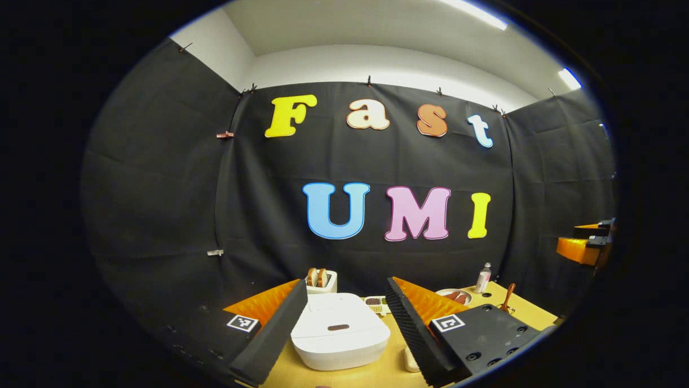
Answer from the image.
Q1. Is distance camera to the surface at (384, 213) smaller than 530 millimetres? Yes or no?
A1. No.

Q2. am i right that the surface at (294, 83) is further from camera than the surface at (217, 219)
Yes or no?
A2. Yes.

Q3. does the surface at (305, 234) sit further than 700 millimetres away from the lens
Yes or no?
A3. Yes.

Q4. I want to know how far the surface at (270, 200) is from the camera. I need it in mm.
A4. 890 millimetres.

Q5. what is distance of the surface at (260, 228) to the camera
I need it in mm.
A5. 875 millimetres.

